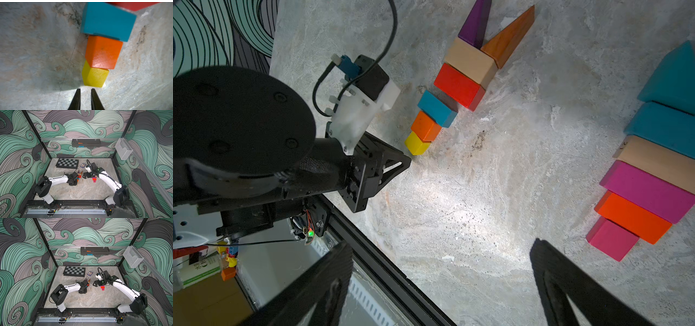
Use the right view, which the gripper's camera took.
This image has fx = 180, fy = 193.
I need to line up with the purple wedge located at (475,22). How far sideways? right by 4.3 cm
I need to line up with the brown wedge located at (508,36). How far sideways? right by 7.8 cm
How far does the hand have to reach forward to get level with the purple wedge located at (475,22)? 20.9 cm
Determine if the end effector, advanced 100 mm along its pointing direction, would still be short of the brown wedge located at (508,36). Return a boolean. true
